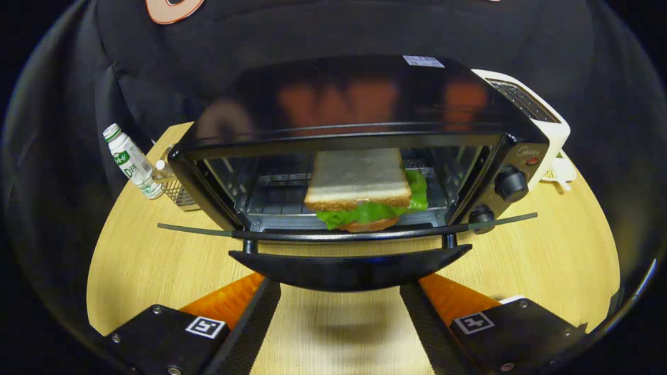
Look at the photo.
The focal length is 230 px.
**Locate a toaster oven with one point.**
358,117

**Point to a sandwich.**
361,195

